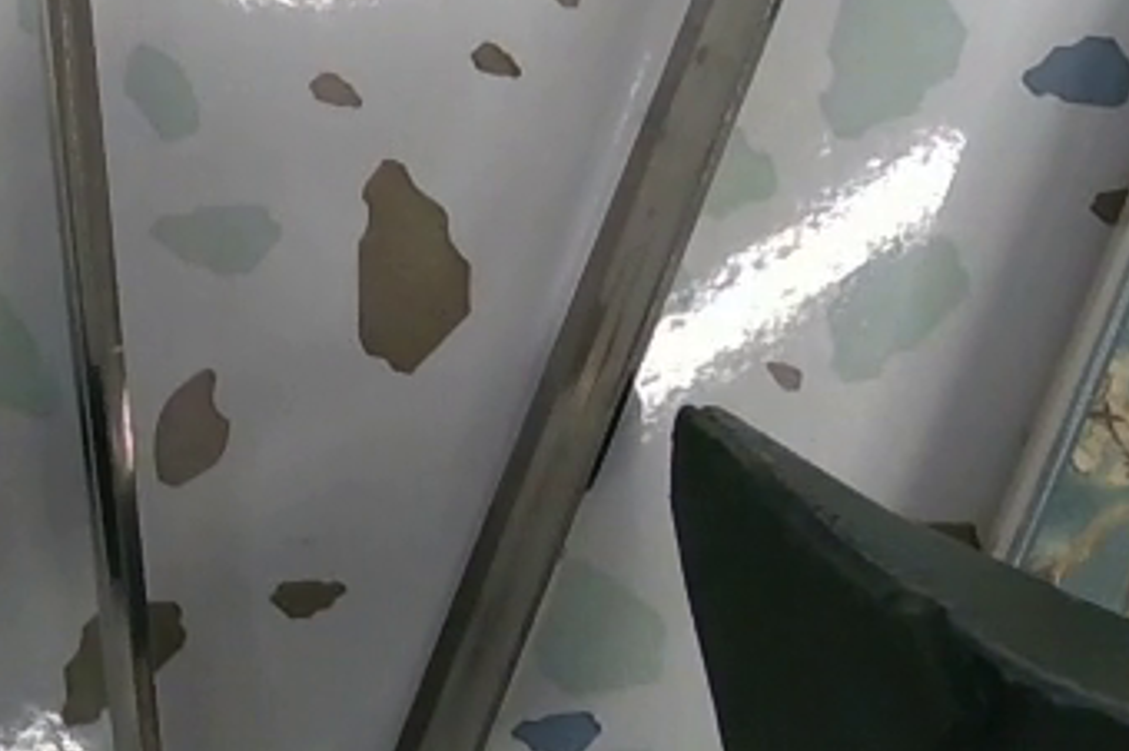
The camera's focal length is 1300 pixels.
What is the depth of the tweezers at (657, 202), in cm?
17.2
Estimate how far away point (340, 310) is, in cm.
15.6
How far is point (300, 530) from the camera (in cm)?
15.8
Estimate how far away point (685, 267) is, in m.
0.161
